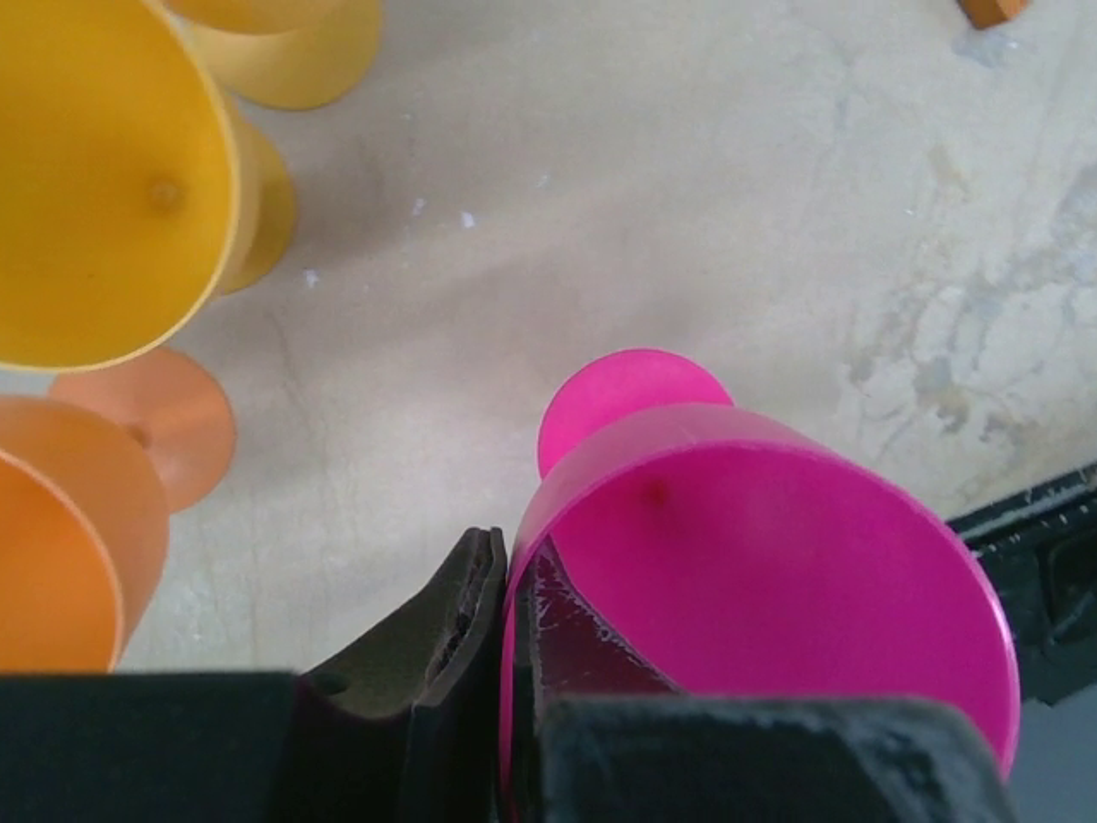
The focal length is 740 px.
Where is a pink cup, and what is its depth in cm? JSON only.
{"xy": [779, 578], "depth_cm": 16.4}
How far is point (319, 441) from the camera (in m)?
0.326
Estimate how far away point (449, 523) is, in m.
0.349
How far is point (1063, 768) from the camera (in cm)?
48.3
